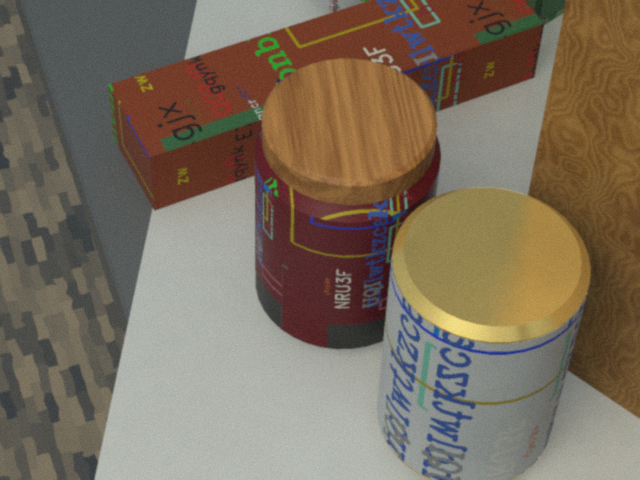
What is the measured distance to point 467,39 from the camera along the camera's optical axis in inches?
30.19

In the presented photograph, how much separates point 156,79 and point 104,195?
60mm

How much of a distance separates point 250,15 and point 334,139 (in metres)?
0.224

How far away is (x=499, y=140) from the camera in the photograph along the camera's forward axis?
0.778 m

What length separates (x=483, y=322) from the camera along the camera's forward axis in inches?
22.48

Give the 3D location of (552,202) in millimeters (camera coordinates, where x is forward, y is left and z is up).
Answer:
(630, -92, 15)

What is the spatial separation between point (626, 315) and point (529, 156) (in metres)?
0.150

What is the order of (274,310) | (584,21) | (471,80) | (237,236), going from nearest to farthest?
1. (584,21)
2. (274,310)
3. (237,236)
4. (471,80)

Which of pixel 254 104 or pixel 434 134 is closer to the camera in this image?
pixel 434 134

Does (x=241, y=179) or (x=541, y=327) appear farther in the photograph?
(x=241, y=179)

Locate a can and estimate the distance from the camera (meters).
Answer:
(479,332), 0.571 meters

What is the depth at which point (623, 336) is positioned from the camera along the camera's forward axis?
651 mm

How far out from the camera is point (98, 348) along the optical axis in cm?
167.4

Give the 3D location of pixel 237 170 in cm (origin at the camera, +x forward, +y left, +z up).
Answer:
(74.9, 3.9, 3.3)

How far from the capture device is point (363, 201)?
0.619 metres

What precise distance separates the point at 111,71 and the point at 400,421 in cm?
26.6

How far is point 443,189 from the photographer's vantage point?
0.757 metres

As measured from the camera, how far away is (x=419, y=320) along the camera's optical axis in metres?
0.581
